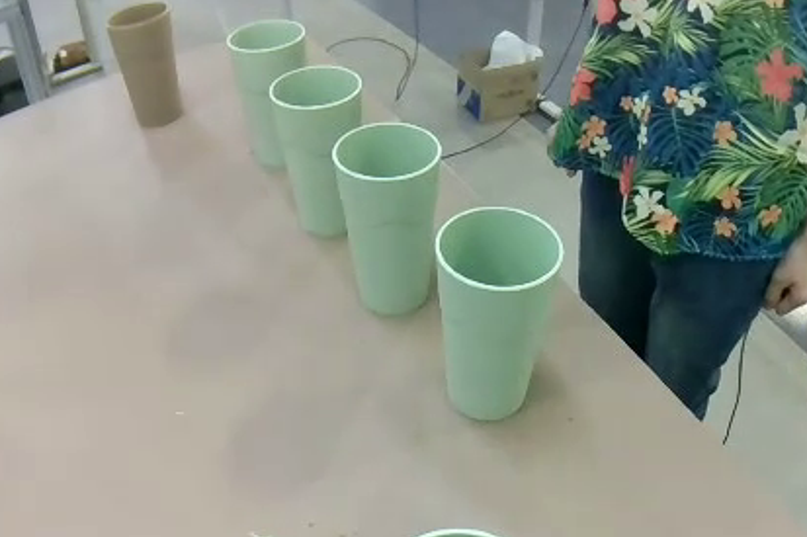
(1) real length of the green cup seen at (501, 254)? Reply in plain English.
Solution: 0.170 m or so.
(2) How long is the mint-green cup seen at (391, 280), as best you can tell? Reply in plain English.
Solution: Roughly 0.175 m.
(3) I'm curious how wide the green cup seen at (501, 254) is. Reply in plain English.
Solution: I'd put it at 0.073 m.
